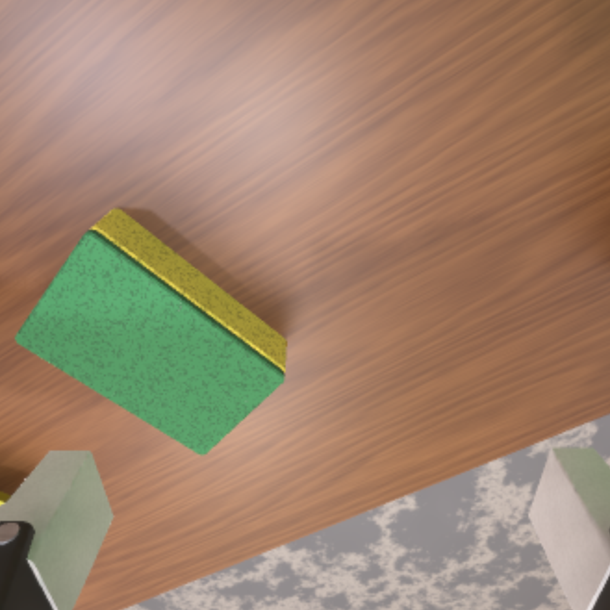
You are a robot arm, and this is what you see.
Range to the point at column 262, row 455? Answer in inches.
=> 12.5 inches
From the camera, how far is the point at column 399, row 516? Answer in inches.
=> 60.2 inches
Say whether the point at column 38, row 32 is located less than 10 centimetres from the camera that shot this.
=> no
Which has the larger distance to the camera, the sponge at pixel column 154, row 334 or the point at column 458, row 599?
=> the point at column 458, row 599
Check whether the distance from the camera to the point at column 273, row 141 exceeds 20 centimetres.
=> yes
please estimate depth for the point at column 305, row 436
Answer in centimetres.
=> 31.2 centimetres
